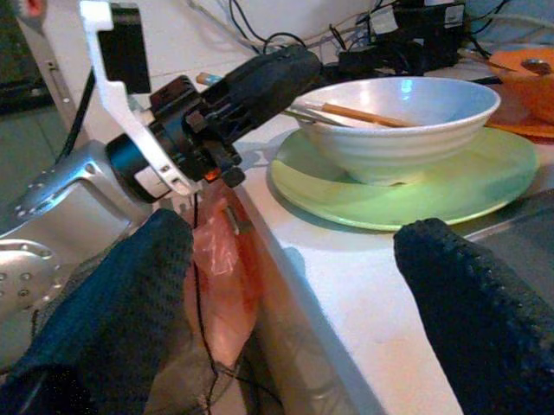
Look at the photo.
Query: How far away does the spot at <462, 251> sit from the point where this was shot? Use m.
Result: 0.076 m.
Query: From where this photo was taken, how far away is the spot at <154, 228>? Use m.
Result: 0.089 m.
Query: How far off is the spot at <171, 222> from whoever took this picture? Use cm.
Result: 9.5 cm.
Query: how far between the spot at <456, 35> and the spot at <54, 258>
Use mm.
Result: 712 mm.
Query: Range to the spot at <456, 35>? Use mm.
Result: 628 mm.
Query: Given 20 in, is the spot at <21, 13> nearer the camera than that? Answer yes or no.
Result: No.
